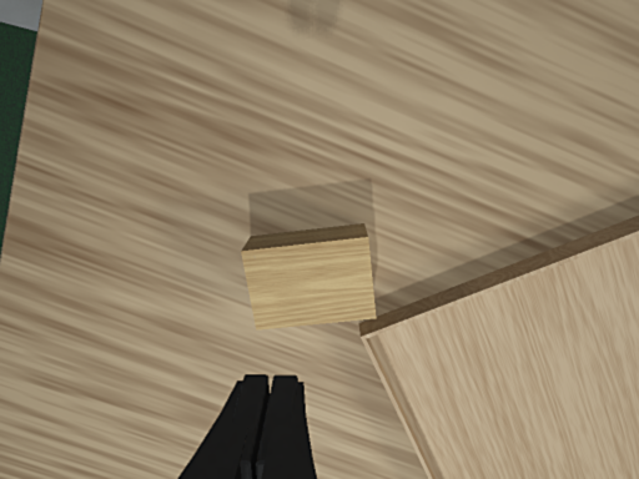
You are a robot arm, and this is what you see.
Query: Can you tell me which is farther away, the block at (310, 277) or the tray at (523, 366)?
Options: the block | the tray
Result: the tray
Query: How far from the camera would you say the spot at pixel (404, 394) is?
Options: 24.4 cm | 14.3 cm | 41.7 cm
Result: 24.4 cm
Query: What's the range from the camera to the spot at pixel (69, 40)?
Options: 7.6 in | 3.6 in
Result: 7.6 in
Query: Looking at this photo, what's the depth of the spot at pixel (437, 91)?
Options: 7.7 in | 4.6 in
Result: 7.7 in
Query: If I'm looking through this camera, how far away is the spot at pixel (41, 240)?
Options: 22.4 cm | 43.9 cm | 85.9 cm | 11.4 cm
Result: 22.4 cm
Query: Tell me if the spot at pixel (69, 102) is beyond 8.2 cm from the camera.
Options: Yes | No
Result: Yes
